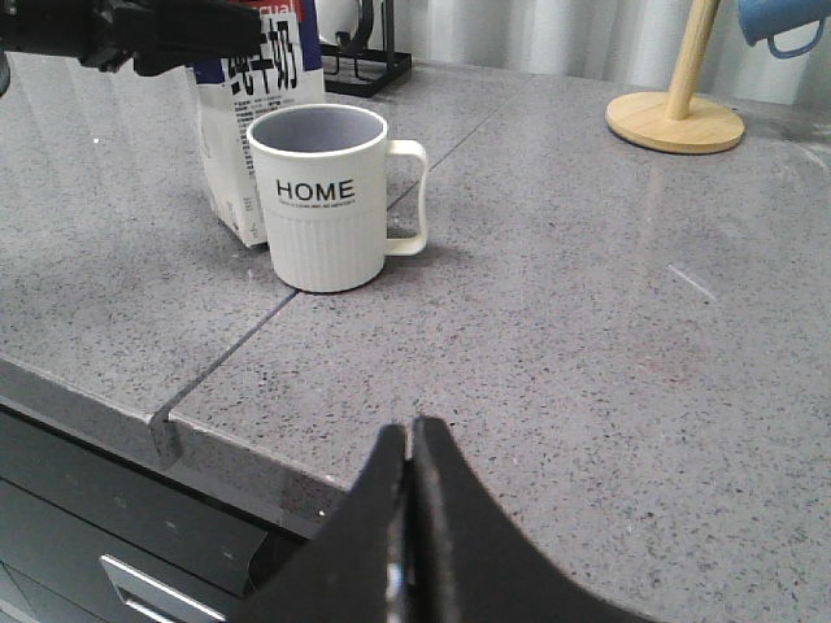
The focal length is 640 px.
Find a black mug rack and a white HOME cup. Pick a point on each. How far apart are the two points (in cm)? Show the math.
Black mug rack: at (377, 68), depth ≈ 75.4 cm
White HOME cup: at (318, 155), depth ≈ 34.3 cm
Offset in the image plane ≈ 19.3 cm
Depth offset = 75.4 − 34.3 = 41.1 cm
Straight-line distance = √(offset in the image plane² + depth offset²) = √(19.3² + 41.1²) = 45.4 cm
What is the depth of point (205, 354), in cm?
35.9
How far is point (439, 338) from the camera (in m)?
0.370
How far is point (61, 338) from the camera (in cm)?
37.3
